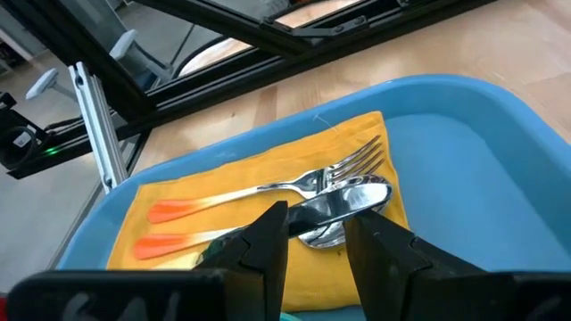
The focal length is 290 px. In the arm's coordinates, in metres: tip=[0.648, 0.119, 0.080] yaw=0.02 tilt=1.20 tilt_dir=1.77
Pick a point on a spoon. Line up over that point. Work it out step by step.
Spoon: at (351, 201)
Spot straight below the gripper: (360, 280)
Gap right in the image ≈ 0.015 m (as if seen from straight overhead; perspective puts the point's pixel left of the landing spot)
Gap up in the image ≈ -0.005 m (as if seen from straight overhead; perspective puts the point's pixel above the landing spot)
Image right, in the arm's axes = (cos(yaw), sin(yaw)) = (cos(0.02), sin(0.02)) = (1.000, 0.020)
Image up, in the arm's axes = (-sin(yaw), cos(yaw)) = (-0.020, 1.000)
Move = gap right · image right + gap up · image up = 0.015 · (1.000, 0.020) + (-0.005) · (-0.020, 1.000) = (0.015, -0.005) m
New position = tip + move = (0.648, 0.119) + (0.015, -0.005) = (0.663, 0.114) m
Length of the move = √(0.015² + (-0.005)²) = 0.016 m
Lined up to begin with (within 0.02 m)? 0.016 < 0.02, so yes
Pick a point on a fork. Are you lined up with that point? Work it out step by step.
Fork: at (294, 185)
Spot straight below the gripper: (360, 280)
Gap right in the image ≈ -0.031 m
Gap up in the image ≈ 0.068 m
Image right, in the arm's axes = (cos(yaw), sin(yaw)) = (cos(0.02), sin(0.02)) = (1.000, 0.020)
Image up, in the arm's axes = (-sin(yaw), cos(yaw)) = (-0.020, 1.000)
Move = gap right · image right + gap up · image up = -0.031 · (1.000, 0.020) + 0.068 · (-0.020, 1.000) = (-0.032, 0.067) m
New position = tip + move = (0.648, 0.119) + (-0.032, 0.067) = (0.616, 0.186) m
Length of the move = √((-0.032)² + 0.067²) = 0.074 m
Lined up (within 0.02 m)? 0.074 ≥ 0.02, so no
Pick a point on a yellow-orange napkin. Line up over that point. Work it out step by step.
Yellow-orange napkin: at (223, 178)
Spot straight below the gripper: (360, 280)
Gap right in the image ≈ -0.093 m
Gap up in the image ≈ 0.096 m
Image right, in the arm's axes = (cos(yaw), sin(yaw)) = (cos(0.02), sin(0.02)) = (1.000, 0.020)
Image up, in the arm's axes = (-sin(yaw), cos(yaw)) = (-0.020, 1.000)
Move = gap right · image right + gap up · image up = -0.093 · (1.000, 0.020) + 0.096 · (-0.020, 1.000) = (-0.095, 0.094) m
New position = tip + move = (0.648, 0.119) + (-0.095, 0.094) = (0.553, 0.213) m
Length of the move = √((-0.095)² + 0.094²) = 0.134 m
Lined up to begin with (within 0.02 m)? 0.134 ≥ 0.02, so no
